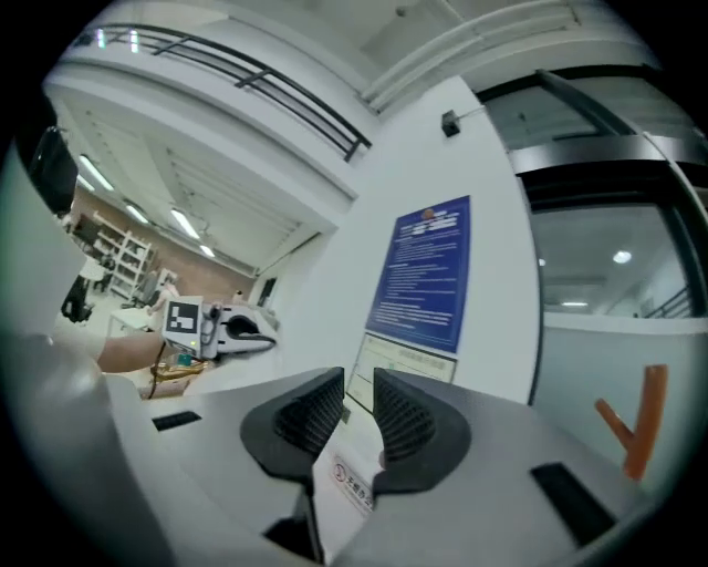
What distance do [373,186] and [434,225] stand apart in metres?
0.74

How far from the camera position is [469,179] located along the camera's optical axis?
444mm

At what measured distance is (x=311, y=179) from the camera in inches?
41.30

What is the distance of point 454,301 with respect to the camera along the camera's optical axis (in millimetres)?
357

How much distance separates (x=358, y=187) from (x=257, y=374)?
1313mm

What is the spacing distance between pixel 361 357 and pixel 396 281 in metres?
0.26

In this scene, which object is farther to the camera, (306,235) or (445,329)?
(306,235)

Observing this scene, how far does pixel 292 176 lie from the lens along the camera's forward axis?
96.4 centimetres

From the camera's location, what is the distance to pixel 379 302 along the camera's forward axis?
53.9cm

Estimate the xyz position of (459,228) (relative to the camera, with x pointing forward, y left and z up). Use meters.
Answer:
(0.417, -0.282, 0.160)

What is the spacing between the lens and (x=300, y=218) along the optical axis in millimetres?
1217

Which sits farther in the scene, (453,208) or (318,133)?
(318,133)

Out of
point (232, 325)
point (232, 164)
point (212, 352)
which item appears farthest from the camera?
point (232, 164)

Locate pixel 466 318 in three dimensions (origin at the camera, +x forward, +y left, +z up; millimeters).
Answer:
(322, -231, -71)

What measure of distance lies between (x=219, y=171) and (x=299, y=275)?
1.04 m

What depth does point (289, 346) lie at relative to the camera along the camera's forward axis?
100.5cm

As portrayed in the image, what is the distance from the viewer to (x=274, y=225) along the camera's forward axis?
200.9 cm

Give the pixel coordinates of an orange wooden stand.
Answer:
(637,426)
